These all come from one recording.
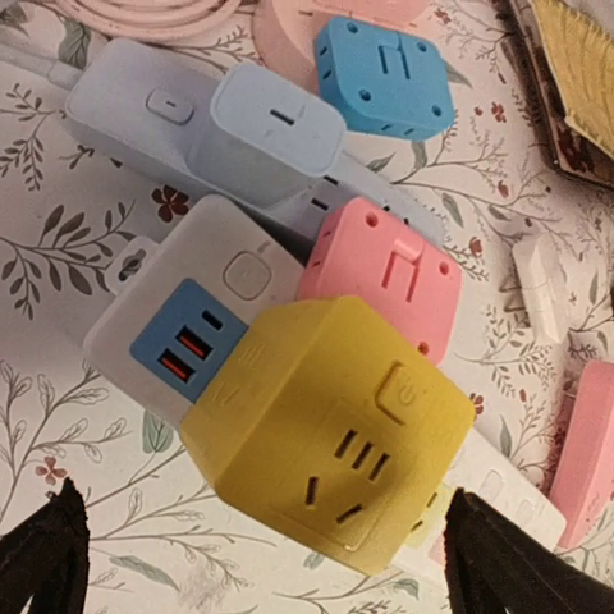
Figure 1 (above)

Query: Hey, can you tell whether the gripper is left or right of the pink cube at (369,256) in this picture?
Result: left
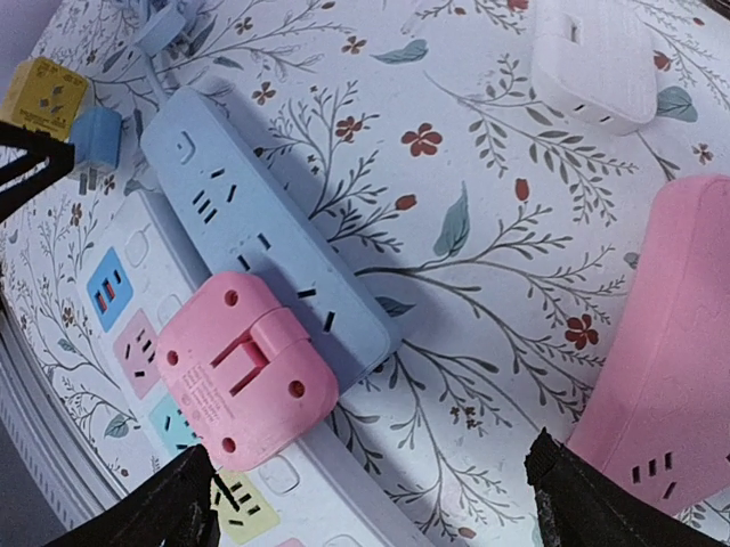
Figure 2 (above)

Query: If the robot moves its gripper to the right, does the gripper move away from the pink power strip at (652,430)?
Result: no
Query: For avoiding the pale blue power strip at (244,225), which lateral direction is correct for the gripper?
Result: right
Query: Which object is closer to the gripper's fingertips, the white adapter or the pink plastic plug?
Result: the pink plastic plug
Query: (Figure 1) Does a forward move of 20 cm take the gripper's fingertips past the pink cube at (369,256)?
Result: yes
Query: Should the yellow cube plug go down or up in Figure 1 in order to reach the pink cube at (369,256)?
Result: up
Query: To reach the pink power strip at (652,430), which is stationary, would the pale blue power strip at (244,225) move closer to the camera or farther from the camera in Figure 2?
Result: closer
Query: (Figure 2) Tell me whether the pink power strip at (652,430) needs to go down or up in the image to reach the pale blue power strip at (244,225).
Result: up
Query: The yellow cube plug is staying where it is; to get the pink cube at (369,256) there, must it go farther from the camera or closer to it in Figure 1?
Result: closer
